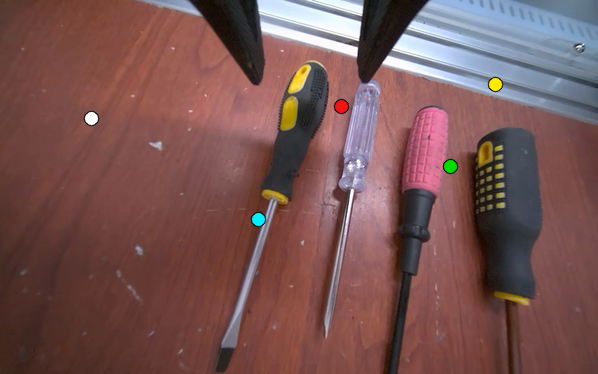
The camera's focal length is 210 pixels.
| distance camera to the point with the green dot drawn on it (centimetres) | 13.9 |
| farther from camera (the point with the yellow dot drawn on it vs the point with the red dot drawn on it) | point with the yellow dot drawn on it |
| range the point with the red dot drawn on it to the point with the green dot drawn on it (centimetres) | 8.2 |
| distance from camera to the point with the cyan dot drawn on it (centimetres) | 11.4 |
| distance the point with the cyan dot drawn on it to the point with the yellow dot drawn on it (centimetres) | 21.2 |
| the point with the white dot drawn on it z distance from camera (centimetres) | 12.3 |
